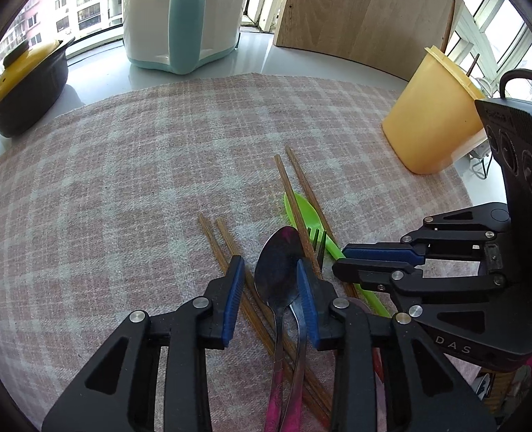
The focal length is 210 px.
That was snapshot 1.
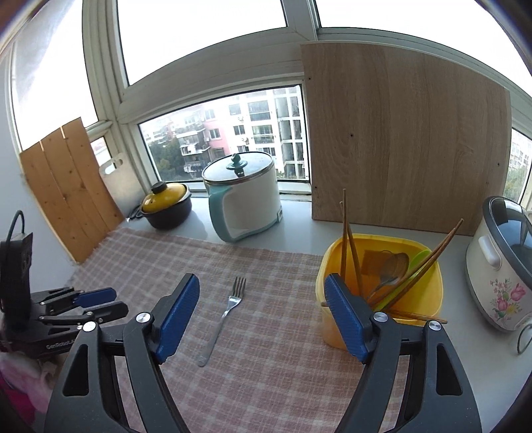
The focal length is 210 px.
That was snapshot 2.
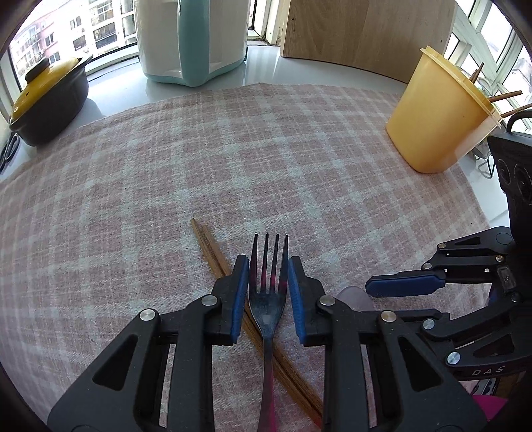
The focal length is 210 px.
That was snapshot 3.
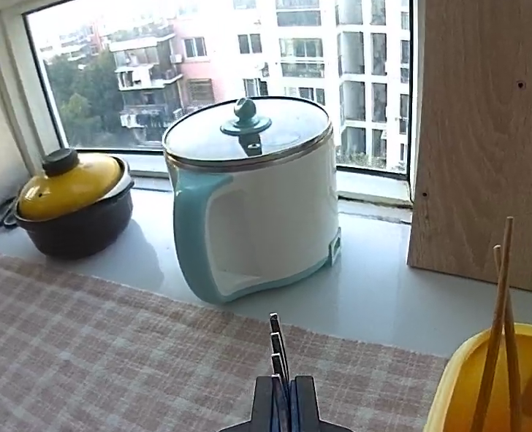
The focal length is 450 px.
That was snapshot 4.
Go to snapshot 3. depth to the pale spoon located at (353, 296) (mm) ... 133
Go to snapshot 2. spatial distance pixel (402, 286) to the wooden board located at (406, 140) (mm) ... 296
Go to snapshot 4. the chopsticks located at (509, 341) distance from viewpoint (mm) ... 199
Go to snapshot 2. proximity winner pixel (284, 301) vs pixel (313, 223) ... pixel (284, 301)
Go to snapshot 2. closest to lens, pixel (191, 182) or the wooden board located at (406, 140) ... wooden board located at (406, 140)
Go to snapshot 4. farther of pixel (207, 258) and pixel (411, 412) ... pixel (207, 258)
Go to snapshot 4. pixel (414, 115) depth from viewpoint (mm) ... 501
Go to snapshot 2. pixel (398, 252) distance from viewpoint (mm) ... 219
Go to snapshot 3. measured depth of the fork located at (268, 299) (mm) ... 121
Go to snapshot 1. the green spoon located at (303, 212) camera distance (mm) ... 152
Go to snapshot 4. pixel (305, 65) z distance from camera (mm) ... 551
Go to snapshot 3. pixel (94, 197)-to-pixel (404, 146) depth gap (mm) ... 71
